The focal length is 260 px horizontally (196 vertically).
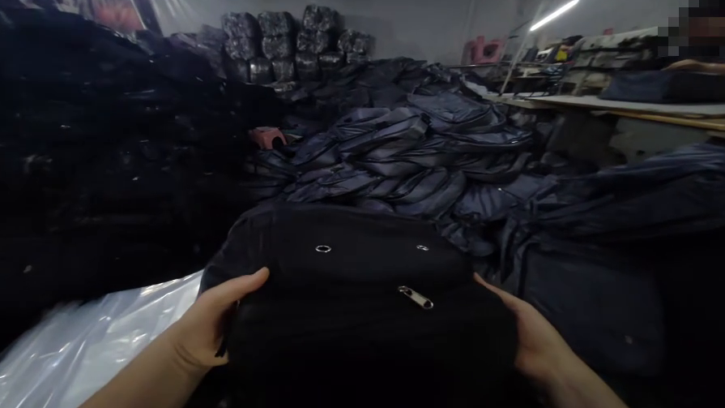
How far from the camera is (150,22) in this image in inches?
129.17

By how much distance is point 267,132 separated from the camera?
7.536ft

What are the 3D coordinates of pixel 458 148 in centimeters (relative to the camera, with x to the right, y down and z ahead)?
(44.9, -35.4, 123.8)

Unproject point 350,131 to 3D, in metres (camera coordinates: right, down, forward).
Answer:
(-0.073, -0.548, 1.421)

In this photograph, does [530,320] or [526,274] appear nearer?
[530,320]

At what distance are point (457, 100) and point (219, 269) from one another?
5.518ft

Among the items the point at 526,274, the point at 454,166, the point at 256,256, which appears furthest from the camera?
the point at 454,166

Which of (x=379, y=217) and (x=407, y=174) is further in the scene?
(x=407, y=174)

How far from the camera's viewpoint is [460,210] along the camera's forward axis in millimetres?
1232

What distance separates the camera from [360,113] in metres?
1.539

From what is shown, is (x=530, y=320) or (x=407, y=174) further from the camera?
(x=407, y=174)

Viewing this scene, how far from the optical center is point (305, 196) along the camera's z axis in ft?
4.752

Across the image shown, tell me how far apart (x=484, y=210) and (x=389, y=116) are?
2.520ft

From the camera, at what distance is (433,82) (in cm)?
281.4

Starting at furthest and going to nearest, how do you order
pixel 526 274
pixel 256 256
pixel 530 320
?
pixel 526 274, pixel 530 320, pixel 256 256

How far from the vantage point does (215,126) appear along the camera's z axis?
1332 mm

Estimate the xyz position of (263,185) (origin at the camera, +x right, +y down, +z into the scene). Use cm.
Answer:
(-63.1, -15.9, 156.2)

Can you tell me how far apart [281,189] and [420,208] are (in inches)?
35.81

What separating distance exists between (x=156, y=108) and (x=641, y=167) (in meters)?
1.960

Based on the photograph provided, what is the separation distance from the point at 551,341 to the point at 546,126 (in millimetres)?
2683

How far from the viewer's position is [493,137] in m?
1.269

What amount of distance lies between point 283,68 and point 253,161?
3.116m

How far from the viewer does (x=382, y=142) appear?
131.2 cm
